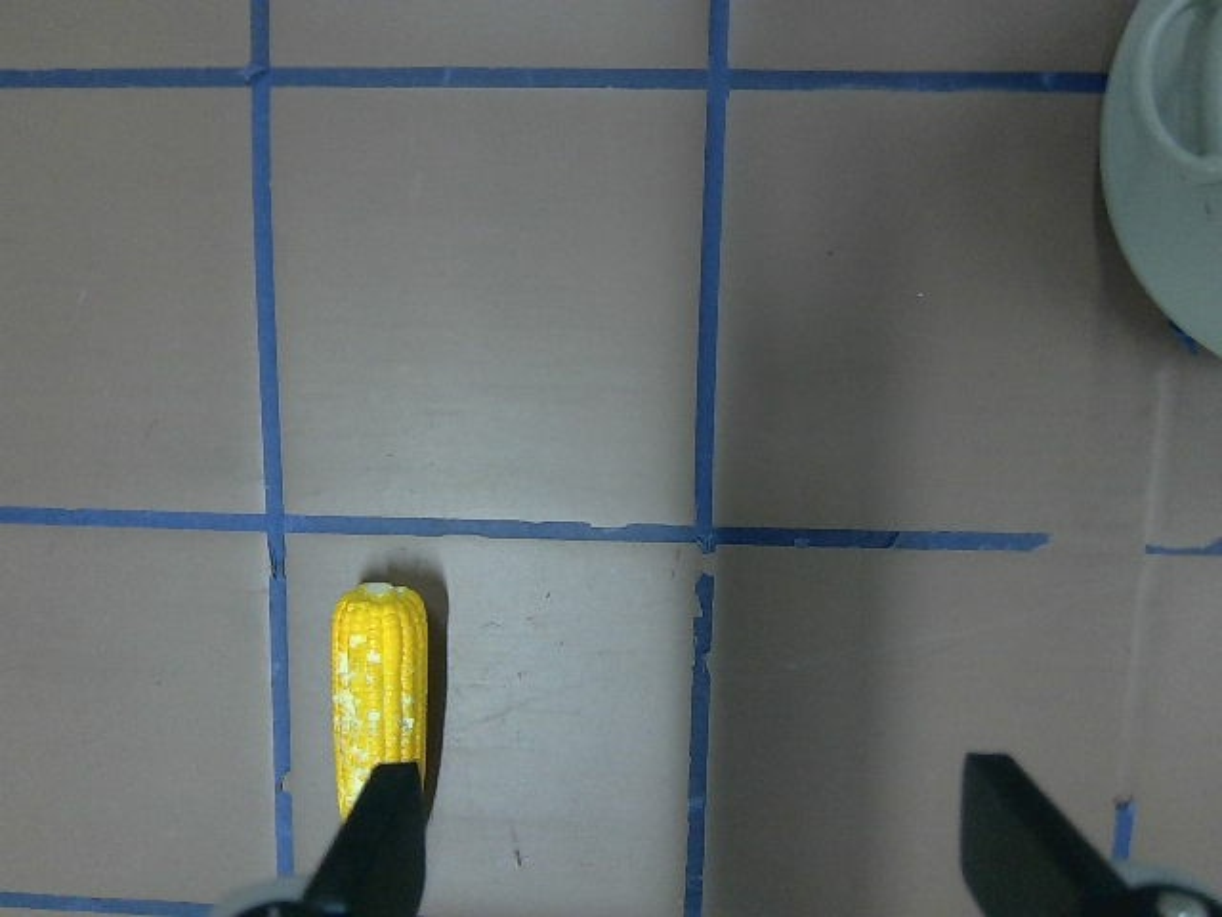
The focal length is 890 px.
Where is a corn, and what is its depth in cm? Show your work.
Location: (379, 629)
Opposite edges: (333, 700), (426, 700)
Span in pixels = 426 - 333 = 93 px
Physical span ≈ 4.8 cm
Distance from the camera = focal length * physical span / span in pixels = 890 * 4.8 / 93 = 45.9 cm
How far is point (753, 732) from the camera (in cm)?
50.0
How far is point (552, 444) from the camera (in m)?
0.483
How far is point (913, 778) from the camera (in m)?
0.499
